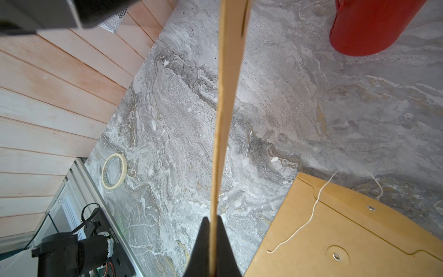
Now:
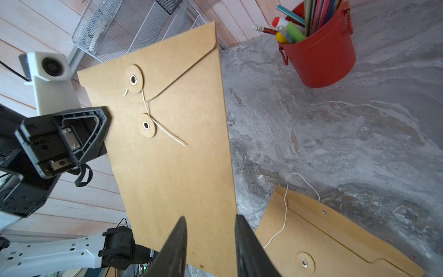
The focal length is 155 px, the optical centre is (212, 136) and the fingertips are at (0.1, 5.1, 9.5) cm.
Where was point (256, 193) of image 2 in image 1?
[269, 178]
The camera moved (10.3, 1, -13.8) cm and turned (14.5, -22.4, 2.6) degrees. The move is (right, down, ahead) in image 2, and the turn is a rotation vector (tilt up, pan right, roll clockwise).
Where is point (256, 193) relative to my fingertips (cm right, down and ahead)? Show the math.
In image 1: (269, 178)
Lens distortion: small
Corrected for the turn = (269, 178) rotated by (-14.5, 22.4, -2.6) degrees = (374, 240)
Parallax in x = 374 - 256 = 118 px
Pixels from centre = 374 - 212 = 162 px
Depth = (focal length × move right - pixels from centre × move ahead) / parallax = (155 × 10.3 - 162 × (-13.8)) / 118 = (1596.5 - (-2235.6)) / 118 = 3832.1 / 118 = 32.5 cm
Right of the camera ≈ 9.2 cm
Down from the camera ≈ 11.1 cm
Offset = (right, down, depth) - fingertips = (9.2, 11.1, 32.5) - (0.1, 5.1, 9.5) = (9.1, 6.0, 23.0) cm
Between the fingers? no
